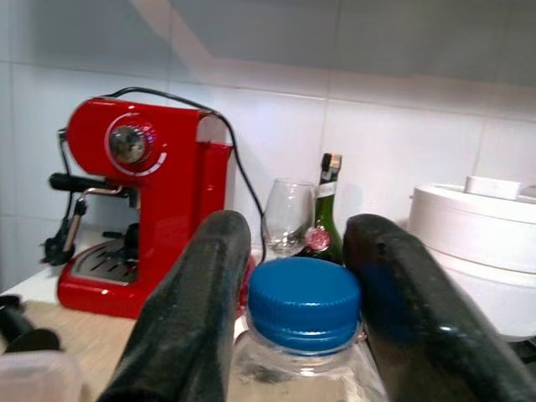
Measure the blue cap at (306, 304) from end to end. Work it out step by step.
True span ≈ 2.6 cm
Endpoints: (249, 300), (359, 308)
Span in the image = √((359 - 249)² + (308 - 300)²) = 110 px
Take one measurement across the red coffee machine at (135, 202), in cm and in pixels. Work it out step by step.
True span ≈ 26.8 cm
Endpoints: (119, 316), (149, 104)
Span in the image = √((149 - 119)² + (316 - 104)²) = 214 px
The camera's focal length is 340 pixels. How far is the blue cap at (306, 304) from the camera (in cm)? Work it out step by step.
Distance = focal length × true span / span in the image = 340 × 2.6 / 110 = 8.0 cm
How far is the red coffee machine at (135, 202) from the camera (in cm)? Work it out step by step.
Distance = focal length × true span / span in the image = 340 × 26.8 / 214 = 42.6 cm
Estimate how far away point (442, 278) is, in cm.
6.6
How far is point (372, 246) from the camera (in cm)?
7.9
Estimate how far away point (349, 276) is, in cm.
8.5
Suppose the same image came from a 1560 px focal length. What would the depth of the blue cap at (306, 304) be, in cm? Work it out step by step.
Distance = focal length × true span / span in the image = 1560 × 2.6 / 110 = 36.9 cm
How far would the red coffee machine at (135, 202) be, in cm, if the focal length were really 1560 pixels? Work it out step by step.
Distance = focal length × true span / span in the image = 1560 × 26.8 / 214 = 195.4 cm
